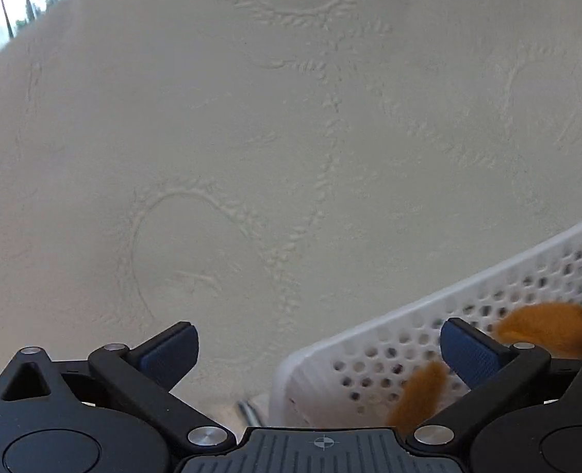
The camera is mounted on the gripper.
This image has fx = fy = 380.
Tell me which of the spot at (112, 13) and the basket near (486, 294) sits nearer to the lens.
the basket near (486, 294)
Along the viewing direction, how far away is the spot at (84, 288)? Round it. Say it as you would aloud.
fourteen inches
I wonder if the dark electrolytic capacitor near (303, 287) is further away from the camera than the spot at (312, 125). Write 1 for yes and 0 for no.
not in frame
